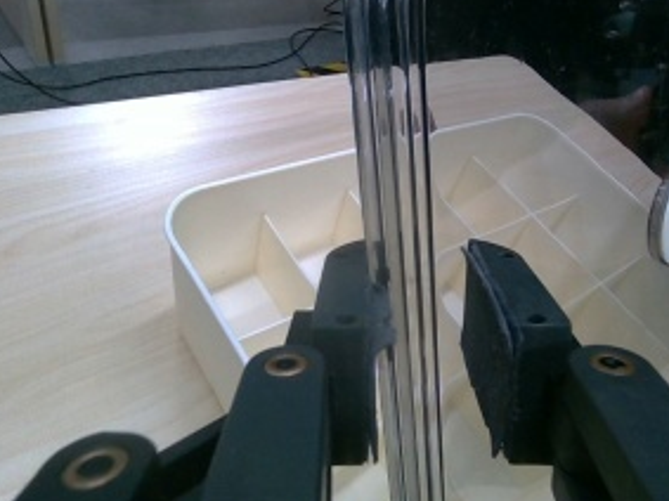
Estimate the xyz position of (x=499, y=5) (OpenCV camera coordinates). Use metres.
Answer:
(0.042, -0.062, 0.127)

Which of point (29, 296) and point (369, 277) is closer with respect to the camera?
point (369, 277)

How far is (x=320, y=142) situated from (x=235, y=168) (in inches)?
3.12

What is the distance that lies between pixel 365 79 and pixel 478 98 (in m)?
0.06

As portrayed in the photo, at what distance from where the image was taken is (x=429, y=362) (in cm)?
8.9

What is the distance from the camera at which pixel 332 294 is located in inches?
3.44

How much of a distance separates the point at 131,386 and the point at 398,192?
217mm

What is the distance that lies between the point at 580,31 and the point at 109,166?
0.945 ft

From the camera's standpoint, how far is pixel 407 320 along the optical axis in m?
0.09

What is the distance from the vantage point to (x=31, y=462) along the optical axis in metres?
0.23

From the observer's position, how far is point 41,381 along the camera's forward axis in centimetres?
24.6

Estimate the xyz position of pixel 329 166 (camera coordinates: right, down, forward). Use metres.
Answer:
(-0.002, -0.046, 0.285)

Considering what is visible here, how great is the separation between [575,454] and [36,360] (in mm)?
255

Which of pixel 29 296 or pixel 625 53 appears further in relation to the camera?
pixel 29 296

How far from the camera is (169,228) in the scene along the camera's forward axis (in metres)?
0.23

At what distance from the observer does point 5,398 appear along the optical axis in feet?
0.78

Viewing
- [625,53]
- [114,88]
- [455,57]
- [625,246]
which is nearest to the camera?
[455,57]

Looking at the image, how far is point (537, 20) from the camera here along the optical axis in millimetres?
145

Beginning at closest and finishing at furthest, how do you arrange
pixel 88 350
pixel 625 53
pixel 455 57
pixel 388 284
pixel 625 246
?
pixel 388 284 < pixel 455 57 < pixel 625 53 < pixel 625 246 < pixel 88 350

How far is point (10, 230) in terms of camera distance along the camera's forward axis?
0.964 ft

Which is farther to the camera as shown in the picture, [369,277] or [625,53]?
[625,53]

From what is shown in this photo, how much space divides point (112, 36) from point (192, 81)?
26.6 centimetres

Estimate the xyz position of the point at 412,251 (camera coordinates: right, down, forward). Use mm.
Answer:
(13, 0, 84)
